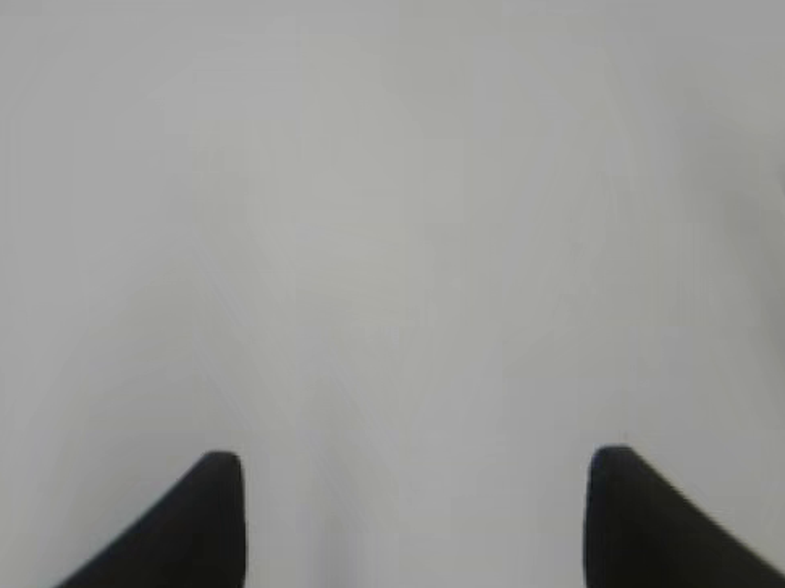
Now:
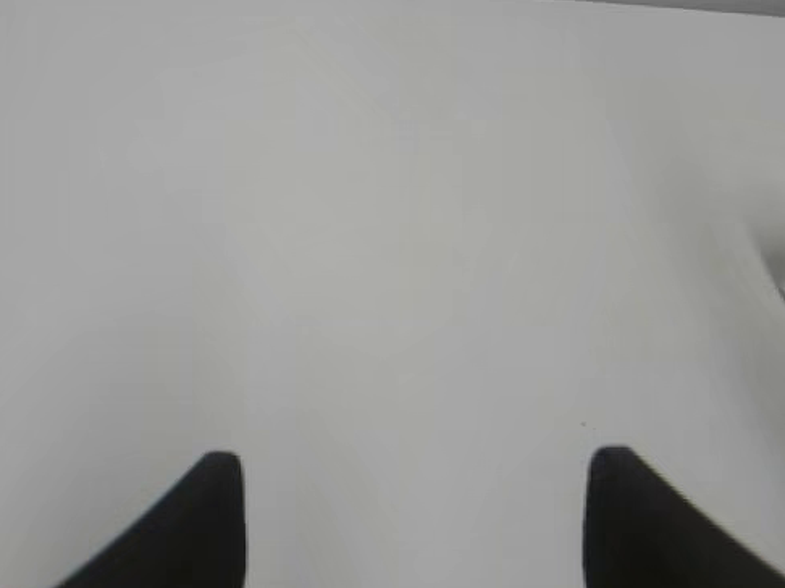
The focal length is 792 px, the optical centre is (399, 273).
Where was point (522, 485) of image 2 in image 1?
[564, 470]
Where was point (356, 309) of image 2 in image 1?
[383, 301]
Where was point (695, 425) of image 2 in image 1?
[737, 394]
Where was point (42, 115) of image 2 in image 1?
[52, 125]
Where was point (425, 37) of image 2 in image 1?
[432, 4]
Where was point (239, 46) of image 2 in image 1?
[243, 32]
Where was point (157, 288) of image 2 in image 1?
[183, 296]
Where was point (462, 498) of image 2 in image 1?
[504, 488]
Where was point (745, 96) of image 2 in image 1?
[770, 34]
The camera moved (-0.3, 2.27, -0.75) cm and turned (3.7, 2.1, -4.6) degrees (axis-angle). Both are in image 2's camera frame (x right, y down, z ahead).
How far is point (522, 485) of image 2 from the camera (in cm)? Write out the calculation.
Same point in image 1: (564, 470)
Lens distortion: small
Corrected for the turn = (564, 470) rotated by (-3.7, -2.1, 4.6) degrees = (518, 535)
Parallax in y = 535 − 485 = 50 px
Pixels from centre = 535 − 273 = 262 px
Depth = (focal length × move down − pixels from centre × move ahead) / parallax = (792 × 2.27 − 262 × (-0.75)) / 50 = (1797.84 − (-196.5)) / 50 = 1994.34 / 50 = 39.9 cm
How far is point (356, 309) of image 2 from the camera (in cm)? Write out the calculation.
Same point in image 1: (383, 301)
Lens distortion: small
Corrected for the turn = (383, 301) rotated by (-3.7, -2.1, 4.6) degrees = (350, 350)
Parallax in y = 350 − 309 = 41 px
Pixels from centre = 350 − 273 = 77 px
Depth = (focal length × move down − pixels from centre × move ahead) / parallax = (792 × 2.27 − 77 × (-0.75)) / 41 = (1797.84 − (-57.75)) / 41 = 1855.59 / 41 = 45.3 cm
